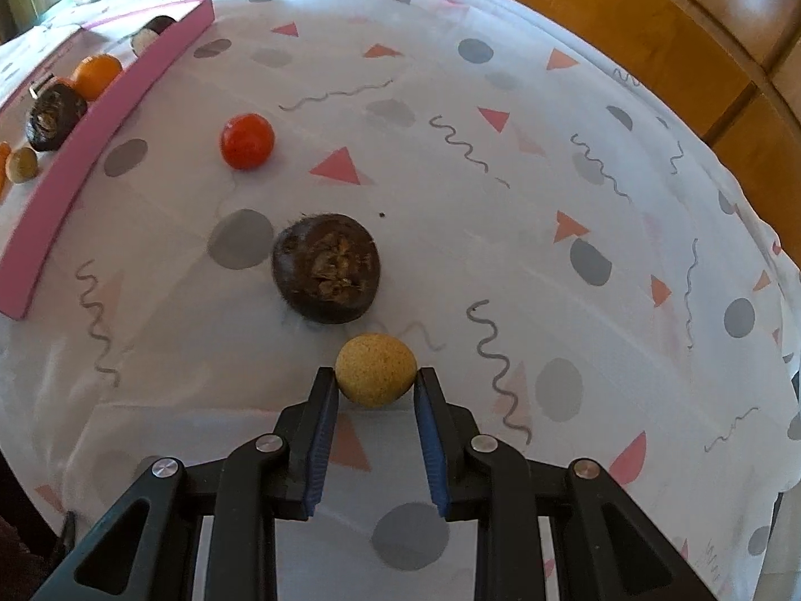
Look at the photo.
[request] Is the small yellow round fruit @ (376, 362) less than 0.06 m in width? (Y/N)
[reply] Y
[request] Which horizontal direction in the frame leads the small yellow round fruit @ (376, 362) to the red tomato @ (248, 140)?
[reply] left
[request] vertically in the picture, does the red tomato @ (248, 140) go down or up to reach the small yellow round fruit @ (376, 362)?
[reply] down
